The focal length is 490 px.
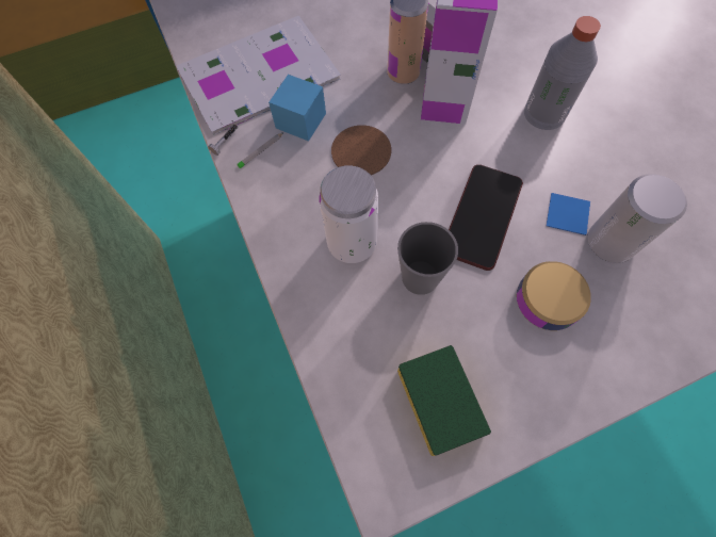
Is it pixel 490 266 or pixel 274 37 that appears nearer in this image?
pixel 490 266

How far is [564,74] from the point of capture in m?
0.646

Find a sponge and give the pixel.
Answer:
(442, 401)

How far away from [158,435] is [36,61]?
140.3cm

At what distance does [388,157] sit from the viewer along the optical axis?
2.390ft

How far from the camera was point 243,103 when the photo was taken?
767mm

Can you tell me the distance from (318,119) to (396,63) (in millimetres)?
149

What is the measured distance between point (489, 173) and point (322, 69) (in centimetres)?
32.0

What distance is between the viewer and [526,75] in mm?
788

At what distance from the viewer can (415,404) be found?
0.562 meters

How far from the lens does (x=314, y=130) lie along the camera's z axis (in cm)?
75.2

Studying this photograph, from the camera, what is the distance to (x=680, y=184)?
70.4cm

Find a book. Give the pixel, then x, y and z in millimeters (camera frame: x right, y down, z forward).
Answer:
[254,72], at (-168, -317, 791)

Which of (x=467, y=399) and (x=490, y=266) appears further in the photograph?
(x=490, y=266)

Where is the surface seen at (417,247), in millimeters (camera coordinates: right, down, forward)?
(77, -27, 630)

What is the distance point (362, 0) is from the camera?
861 millimetres

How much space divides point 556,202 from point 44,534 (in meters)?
0.748

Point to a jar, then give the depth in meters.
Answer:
(350, 213), 0.540 meters

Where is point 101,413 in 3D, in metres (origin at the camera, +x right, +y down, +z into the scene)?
(-0.399, 0.227, 0.760)

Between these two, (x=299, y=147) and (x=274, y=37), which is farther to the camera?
(x=274, y=37)

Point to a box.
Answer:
(456,58)
